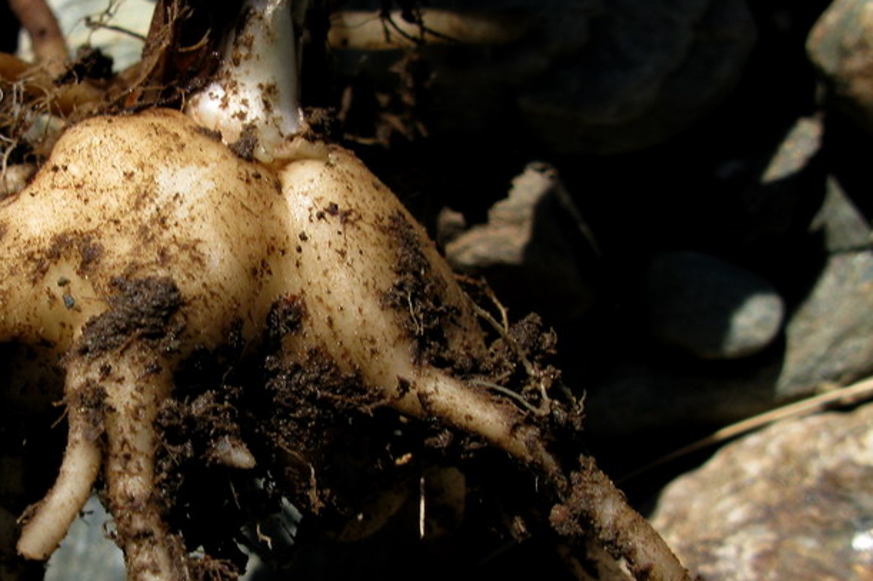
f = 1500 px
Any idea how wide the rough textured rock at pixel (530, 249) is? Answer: 14 millimeters
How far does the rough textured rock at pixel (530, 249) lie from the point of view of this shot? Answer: 153 millimeters
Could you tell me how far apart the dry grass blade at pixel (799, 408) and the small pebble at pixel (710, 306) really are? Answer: 14 millimeters
